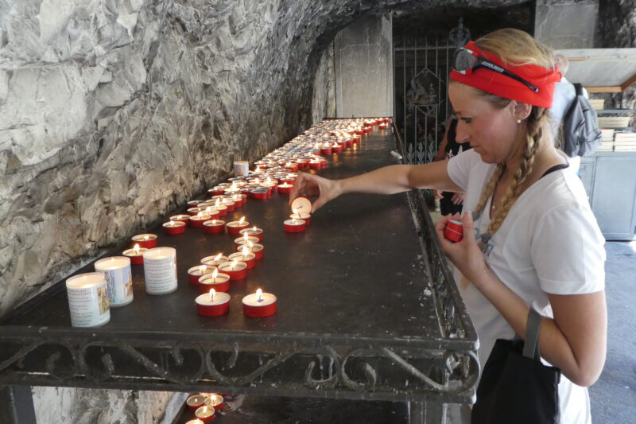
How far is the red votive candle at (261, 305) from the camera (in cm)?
127.2
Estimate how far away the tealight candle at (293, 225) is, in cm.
199.8
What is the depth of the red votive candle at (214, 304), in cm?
128.8
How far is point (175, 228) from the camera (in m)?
2.006
